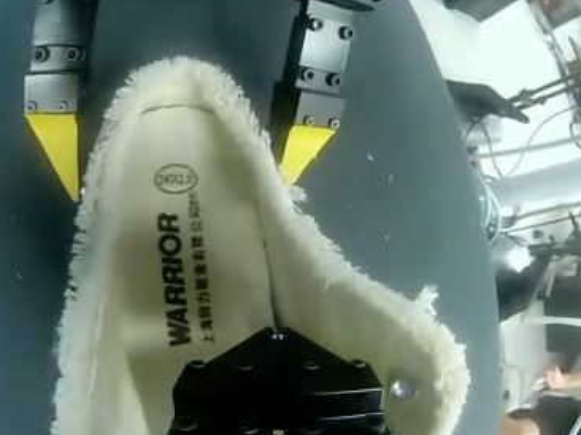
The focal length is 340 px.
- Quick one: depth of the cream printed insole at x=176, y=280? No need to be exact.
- 12 cm
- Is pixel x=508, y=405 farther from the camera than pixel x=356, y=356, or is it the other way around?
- Pixel x=508, y=405
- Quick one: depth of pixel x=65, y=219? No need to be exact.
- 12 cm
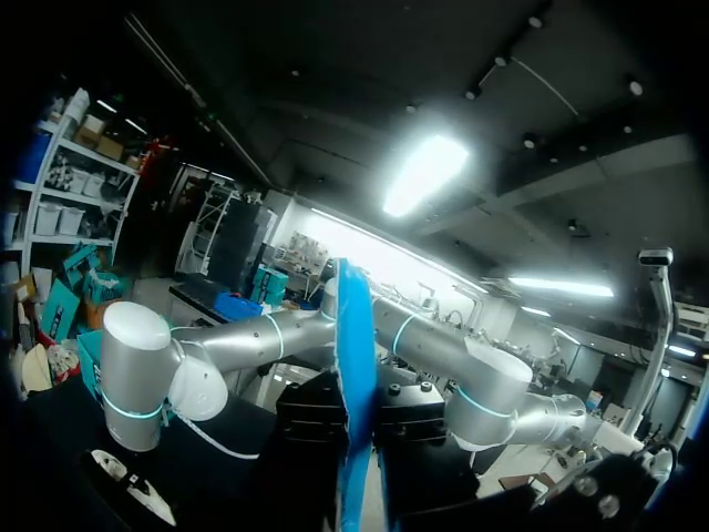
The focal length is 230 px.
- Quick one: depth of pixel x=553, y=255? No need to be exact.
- 292 cm
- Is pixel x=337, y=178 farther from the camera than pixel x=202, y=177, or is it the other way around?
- Pixel x=337, y=178
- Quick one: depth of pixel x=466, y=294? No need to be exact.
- 538 cm
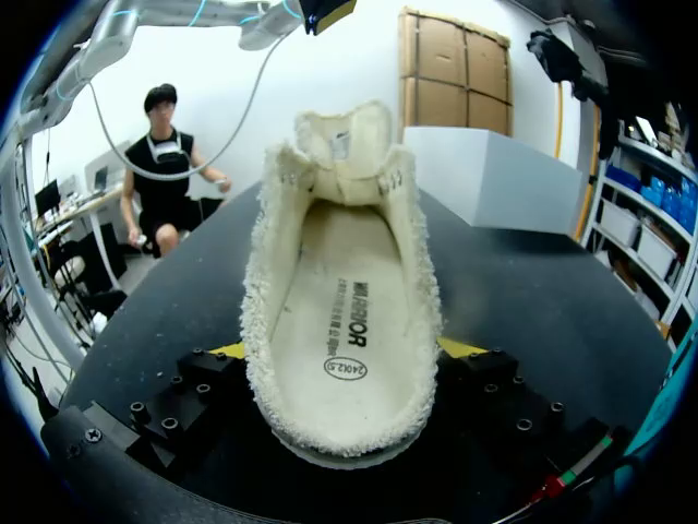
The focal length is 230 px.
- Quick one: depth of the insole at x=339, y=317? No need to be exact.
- 11 cm
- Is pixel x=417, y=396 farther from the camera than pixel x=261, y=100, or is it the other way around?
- Pixel x=261, y=100
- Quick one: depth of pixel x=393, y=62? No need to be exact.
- 107 cm
